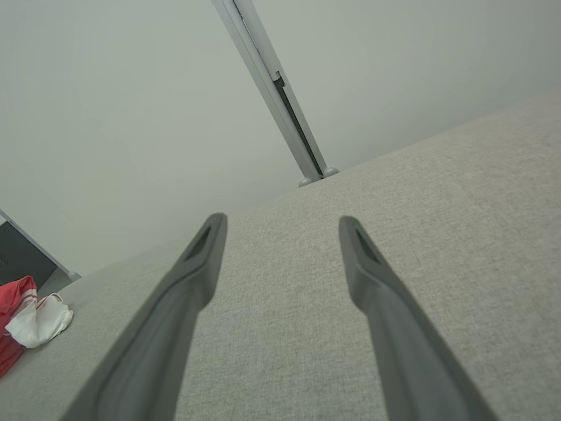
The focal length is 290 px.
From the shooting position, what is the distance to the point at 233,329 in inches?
9.96

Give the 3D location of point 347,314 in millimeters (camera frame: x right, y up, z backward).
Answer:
(50, -77, -212)

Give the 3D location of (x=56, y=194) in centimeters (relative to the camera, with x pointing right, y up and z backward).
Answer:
(-68.7, 4.9, -87.2)

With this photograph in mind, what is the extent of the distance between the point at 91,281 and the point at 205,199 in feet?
1.16

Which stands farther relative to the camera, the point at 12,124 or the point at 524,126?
the point at 12,124

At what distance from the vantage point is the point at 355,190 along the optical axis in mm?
352

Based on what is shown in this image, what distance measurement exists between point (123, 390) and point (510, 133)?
15.46 inches

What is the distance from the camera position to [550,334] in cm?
14.5

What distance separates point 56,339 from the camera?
0.41 meters

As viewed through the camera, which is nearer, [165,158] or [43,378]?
[43,378]

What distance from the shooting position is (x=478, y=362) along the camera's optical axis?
152 millimetres

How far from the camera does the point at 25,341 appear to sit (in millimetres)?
387

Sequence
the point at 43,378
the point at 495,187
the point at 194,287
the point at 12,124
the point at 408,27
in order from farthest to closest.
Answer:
1. the point at 12,124
2. the point at 408,27
3. the point at 43,378
4. the point at 495,187
5. the point at 194,287

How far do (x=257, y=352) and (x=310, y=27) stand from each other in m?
0.58

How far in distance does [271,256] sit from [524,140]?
0.29m

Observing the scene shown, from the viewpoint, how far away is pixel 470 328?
16.6 cm

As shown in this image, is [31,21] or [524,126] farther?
[31,21]

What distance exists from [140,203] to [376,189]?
2.436 feet

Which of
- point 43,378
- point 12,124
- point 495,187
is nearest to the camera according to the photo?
point 495,187

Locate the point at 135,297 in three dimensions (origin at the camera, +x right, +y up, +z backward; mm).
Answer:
(-195, -118, -387)

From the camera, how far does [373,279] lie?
77 millimetres

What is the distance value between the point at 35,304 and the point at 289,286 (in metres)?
0.41

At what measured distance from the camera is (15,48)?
2.108ft
